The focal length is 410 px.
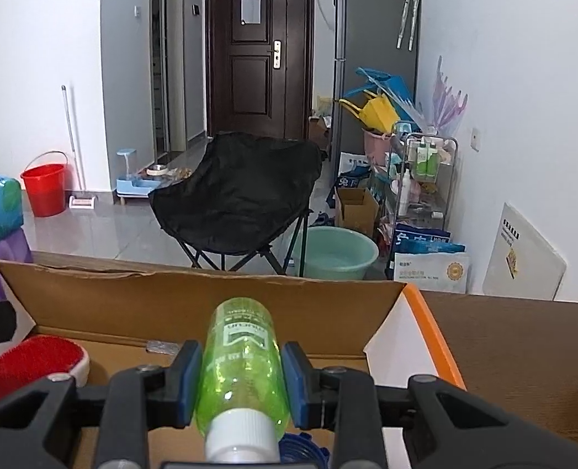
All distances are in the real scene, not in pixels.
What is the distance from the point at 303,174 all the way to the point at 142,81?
203.6cm

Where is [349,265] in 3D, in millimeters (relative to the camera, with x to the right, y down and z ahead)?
(257, 131, 1745)

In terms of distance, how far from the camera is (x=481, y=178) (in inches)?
56.58

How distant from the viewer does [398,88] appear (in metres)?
2.187

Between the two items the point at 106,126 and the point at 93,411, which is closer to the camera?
the point at 93,411

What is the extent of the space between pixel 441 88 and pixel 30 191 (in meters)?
2.550

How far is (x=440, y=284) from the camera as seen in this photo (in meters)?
1.422

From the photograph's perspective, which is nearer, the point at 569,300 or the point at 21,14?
the point at 569,300

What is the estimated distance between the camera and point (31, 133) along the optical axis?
236.4 cm

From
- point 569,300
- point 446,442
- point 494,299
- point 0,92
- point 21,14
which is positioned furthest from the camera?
point 0,92

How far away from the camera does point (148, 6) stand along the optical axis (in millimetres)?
2705

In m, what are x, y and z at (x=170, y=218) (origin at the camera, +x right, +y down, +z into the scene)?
(-0.403, -0.057, 1.367)

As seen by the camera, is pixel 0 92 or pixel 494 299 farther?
pixel 0 92

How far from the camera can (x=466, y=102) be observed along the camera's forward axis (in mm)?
1601

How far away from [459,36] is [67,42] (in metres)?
2.227

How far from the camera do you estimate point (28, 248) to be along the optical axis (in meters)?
0.357

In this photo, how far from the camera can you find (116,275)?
271 mm

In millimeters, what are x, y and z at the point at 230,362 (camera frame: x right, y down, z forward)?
(-17, 38, 116)

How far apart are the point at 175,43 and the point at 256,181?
2625mm

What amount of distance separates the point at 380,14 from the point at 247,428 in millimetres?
2785

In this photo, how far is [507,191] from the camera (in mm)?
1209

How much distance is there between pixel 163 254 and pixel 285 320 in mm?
1837

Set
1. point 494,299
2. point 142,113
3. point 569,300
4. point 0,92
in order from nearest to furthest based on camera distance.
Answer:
1. point 494,299
2. point 569,300
3. point 0,92
4. point 142,113
